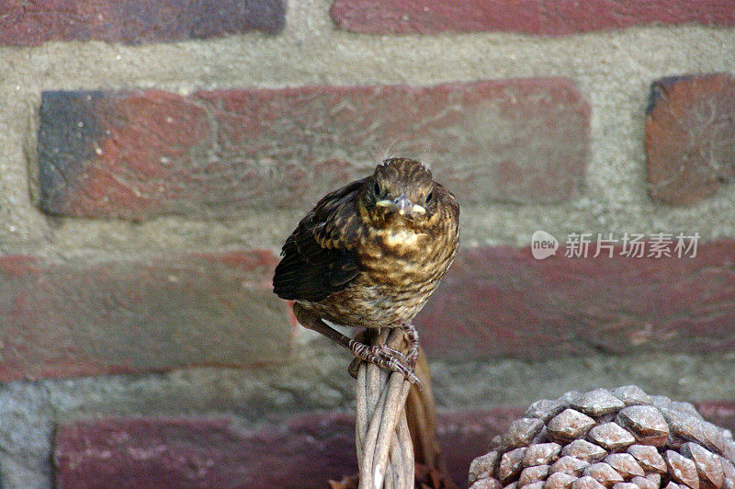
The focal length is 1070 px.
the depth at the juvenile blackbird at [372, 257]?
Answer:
39 cm
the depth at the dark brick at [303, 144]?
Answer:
45 cm
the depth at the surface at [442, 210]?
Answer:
40 cm
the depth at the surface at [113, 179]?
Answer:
45 cm
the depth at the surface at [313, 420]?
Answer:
48 cm
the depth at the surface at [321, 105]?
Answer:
44 cm
